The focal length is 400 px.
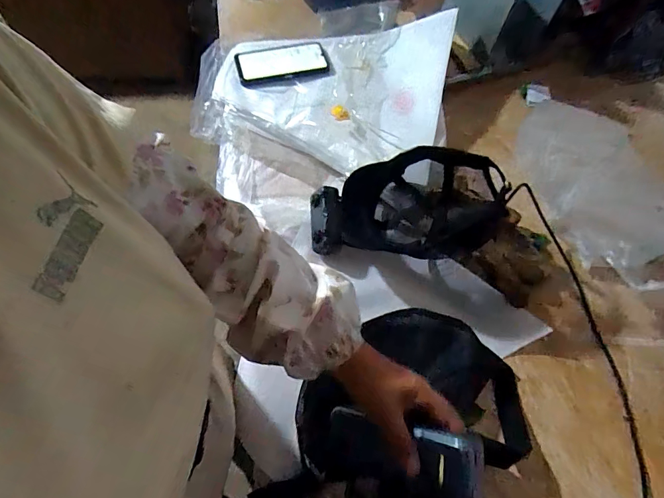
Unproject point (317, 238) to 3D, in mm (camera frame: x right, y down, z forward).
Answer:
(-21, -15, 594)

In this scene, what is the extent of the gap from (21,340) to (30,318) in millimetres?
12

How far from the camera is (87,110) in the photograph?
263 millimetres

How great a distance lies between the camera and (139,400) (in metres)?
0.270

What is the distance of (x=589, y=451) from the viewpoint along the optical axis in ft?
1.746

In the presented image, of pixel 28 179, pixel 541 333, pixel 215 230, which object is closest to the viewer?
pixel 28 179

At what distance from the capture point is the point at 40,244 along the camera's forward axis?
0.214 m

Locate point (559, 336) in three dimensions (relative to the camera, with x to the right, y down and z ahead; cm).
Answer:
(33.7, 12.9, 59.5)

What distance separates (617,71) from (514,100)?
0.206 meters

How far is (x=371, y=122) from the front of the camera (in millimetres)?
703

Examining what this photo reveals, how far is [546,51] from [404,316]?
688 millimetres

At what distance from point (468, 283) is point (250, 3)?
770mm

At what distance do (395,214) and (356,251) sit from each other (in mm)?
86

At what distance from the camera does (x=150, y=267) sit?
0.921 feet

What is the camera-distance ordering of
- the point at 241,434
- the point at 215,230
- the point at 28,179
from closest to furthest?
the point at 28,179, the point at 215,230, the point at 241,434

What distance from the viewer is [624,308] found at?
24.39 inches

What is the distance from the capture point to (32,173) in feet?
0.702

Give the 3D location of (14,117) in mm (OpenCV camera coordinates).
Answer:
(-165, -68, 209)

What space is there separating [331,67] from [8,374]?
719mm

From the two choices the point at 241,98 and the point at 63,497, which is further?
the point at 241,98

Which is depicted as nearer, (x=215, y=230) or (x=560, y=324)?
(x=215, y=230)

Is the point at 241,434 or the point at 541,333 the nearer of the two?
the point at 241,434

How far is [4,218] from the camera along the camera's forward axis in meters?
0.198
